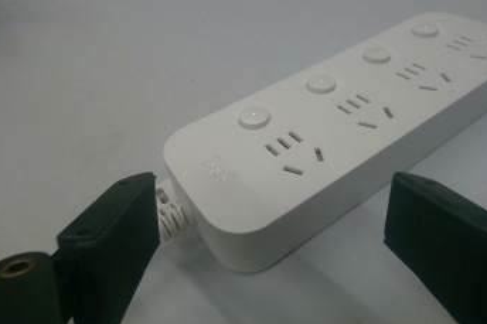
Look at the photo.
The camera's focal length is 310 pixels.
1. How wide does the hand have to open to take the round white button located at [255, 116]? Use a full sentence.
The width across the round white button located at [255, 116] works out to 1.4 cm.
